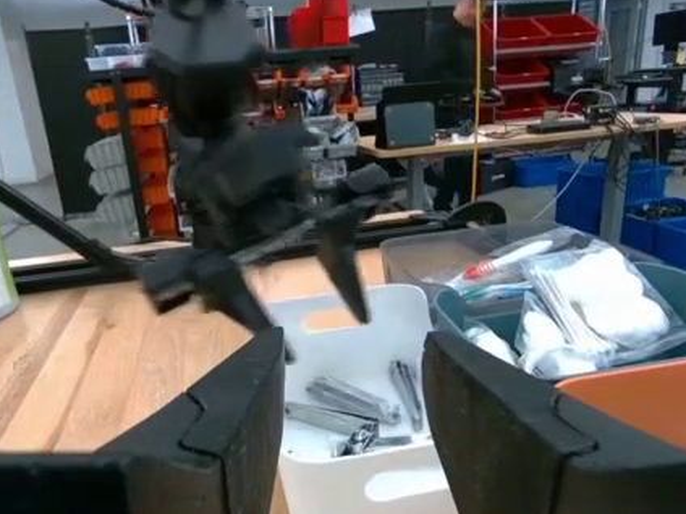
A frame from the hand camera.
Point x=139, y=172 is how far from point x=304, y=7?
1: 1.24 meters 2: 2.28 meters 3: 0.36 meters 4: 0.67 meters
1
Looking at this photo, what's the depth of point x=139, y=172?
1: 0.74 meters 2: 5.52 meters 3: 2.83 meters 4: 1.45 meters
3
Does point x=392, y=304 fall at a range of less than 0.33 meters from the camera?
1: Yes 2: No
2
Point x=554, y=46 — depth?
1: 4.75 meters 2: 1.74 meters 3: 2.87 meters
1
whats closer to the camera point x=10, y=16 or point x=304, y=7
1: point x=304, y=7 2: point x=10, y=16
1
What's the z-distance of point x=458, y=495 from the camera?
1: 0.04 meters 2: 0.02 meters 3: 0.01 meters 4: 0.09 meters
4
How far back from the lens is point x=638, y=395?
1: 0.21 meters 2: 0.15 meters 3: 0.31 meters 4: 0.44 meters
3
